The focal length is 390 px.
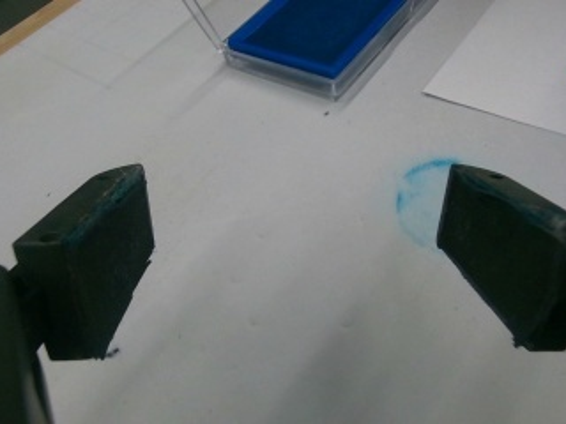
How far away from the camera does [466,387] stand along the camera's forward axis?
127 mm

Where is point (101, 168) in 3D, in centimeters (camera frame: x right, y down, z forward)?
(-10.7, -2.6, 22.5)

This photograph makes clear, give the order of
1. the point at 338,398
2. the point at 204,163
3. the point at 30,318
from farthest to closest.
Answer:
the point at 204,163
the point at 338,398
the point at 30,318

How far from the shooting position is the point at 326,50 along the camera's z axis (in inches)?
8.63

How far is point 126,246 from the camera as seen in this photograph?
88 millimetres

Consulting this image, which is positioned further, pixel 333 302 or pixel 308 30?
pixel 308 30

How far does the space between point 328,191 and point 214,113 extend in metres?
0.094

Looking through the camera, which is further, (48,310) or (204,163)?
(204,163)

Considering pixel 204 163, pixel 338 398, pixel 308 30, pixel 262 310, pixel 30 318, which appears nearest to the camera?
pixel 30 318

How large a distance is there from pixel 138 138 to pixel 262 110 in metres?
0.078

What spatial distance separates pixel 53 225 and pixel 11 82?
1.036 feet

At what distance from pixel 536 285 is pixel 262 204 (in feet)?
0.428

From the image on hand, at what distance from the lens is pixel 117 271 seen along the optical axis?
0.273 feet

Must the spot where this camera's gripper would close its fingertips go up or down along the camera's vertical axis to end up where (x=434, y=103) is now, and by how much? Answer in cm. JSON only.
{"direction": "up", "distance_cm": 5.2}

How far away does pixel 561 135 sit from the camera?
173 mm

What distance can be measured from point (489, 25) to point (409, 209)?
0.452 ft

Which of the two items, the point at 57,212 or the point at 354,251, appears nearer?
the point at 57,212

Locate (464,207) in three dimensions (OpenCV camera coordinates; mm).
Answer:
(42, -1, 89)

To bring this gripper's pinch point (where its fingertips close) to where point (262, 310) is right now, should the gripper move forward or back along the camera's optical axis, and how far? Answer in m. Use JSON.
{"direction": "forward", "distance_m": 0.048}

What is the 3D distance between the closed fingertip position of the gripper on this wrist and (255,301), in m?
0.067

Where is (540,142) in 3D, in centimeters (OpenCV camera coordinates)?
(11.5, -3.1, 17.3)

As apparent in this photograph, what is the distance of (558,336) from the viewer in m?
0.071

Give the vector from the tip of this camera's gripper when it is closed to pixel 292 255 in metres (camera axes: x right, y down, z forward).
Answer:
(0.001, 0.023, 0.059)

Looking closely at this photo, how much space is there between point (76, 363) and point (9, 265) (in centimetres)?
7.5

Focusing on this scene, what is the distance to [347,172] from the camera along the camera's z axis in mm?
186

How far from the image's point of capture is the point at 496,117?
0.611ft

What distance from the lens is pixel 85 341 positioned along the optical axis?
0.072m
